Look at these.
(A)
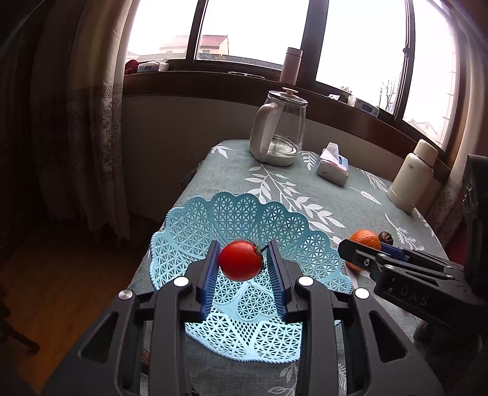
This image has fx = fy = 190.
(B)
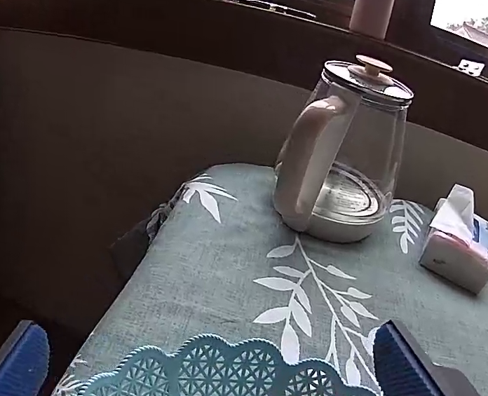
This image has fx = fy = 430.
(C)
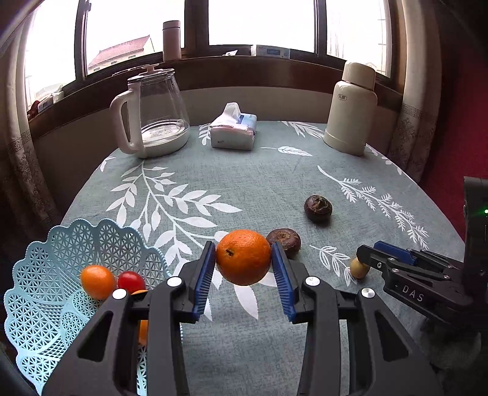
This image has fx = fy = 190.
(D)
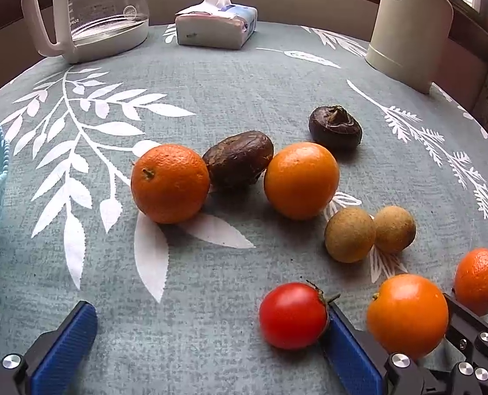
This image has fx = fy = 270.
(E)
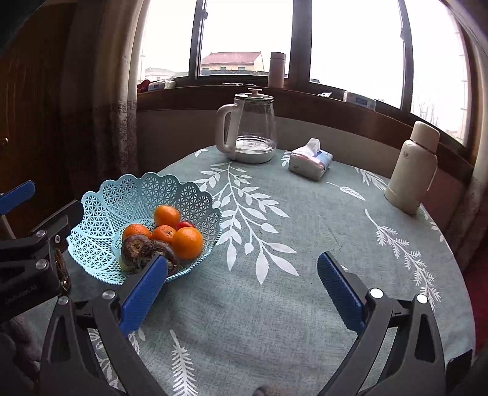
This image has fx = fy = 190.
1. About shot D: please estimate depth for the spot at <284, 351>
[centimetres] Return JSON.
{"estimate_cm": 9.6}
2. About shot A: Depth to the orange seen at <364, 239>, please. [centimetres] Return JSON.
{"estimate_cm": 14.3}
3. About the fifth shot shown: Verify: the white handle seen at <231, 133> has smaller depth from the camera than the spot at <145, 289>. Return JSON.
{"estimate": false}
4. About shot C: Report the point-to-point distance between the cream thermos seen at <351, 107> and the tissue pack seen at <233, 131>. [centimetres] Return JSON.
{"estimate_cm": 29.3}
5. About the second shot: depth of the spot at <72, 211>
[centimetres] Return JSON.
{"estimate_cm": 89.7}
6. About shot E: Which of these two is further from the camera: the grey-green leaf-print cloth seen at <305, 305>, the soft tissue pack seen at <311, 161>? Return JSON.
{"estimate": "soft tissue pack"}
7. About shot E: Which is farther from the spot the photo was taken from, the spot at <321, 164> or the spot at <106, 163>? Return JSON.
{"estimate": "spot at <106, 163>"}
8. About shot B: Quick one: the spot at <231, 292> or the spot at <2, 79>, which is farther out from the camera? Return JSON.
{"estimate": "spot at <2, 79>"}
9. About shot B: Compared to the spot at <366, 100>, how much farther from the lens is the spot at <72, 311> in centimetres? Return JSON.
{"estimate_cm": 58.7}
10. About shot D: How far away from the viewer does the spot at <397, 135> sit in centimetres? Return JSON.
{"estimate_cm": 22.0}
